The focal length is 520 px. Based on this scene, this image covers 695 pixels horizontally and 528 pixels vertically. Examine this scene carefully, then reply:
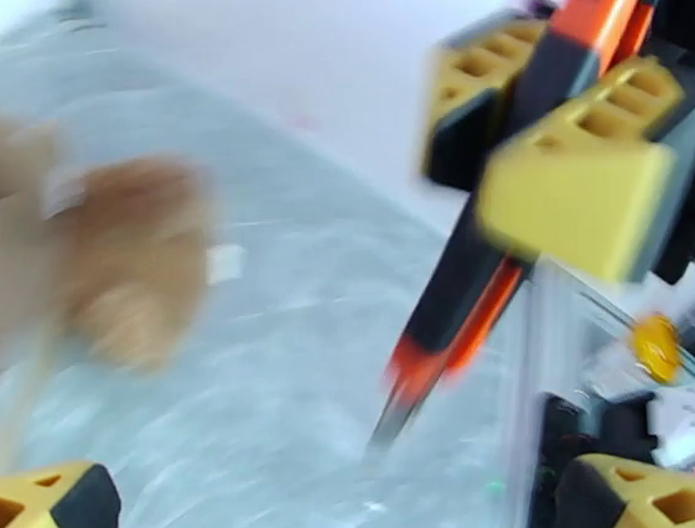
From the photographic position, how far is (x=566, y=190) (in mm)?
96

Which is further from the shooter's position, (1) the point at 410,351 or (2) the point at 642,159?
(1) the point at 410,351

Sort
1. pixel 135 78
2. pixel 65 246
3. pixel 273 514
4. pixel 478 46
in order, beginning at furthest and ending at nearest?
1. pixel 135 78
2. pixel 273 514
3. pixel 65 246
4. pixel 478 46

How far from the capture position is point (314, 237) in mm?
524

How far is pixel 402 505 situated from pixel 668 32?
400mm

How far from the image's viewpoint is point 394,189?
62.2cm

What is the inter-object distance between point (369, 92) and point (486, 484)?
1.468ft

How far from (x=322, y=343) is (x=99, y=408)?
203 millimetres

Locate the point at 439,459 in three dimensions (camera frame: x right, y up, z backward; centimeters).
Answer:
(8.4, -17.9, -44.9)

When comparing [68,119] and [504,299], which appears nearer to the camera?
[504,299]

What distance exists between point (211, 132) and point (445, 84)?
0.462 m

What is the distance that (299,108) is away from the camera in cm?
62.9

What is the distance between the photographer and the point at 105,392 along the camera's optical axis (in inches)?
13.75

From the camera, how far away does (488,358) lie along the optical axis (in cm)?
54.4

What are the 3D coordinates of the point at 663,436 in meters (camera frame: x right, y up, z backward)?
(0.271, -0.152, -0.365)

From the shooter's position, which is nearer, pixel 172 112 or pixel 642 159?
pixel 642 159

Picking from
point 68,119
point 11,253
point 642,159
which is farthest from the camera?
point 68,119

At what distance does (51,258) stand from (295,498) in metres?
0.260

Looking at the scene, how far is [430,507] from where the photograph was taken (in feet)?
1.374

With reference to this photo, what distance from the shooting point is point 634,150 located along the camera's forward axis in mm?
90

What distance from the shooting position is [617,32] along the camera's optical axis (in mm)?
101

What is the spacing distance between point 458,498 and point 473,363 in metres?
0.150

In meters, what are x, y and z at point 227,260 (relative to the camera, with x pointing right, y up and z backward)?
(-0.107, 0.002, -0.461)
